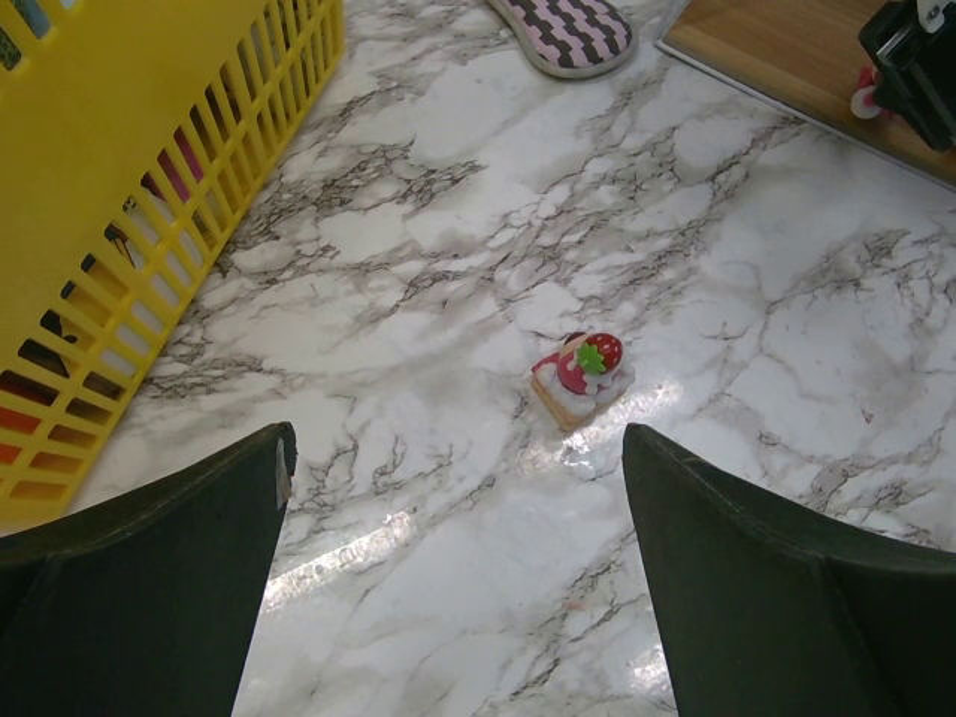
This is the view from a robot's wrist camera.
[INFO] the strawberry cake toy @ (586, 377) separation from fingertips: 0.171 m
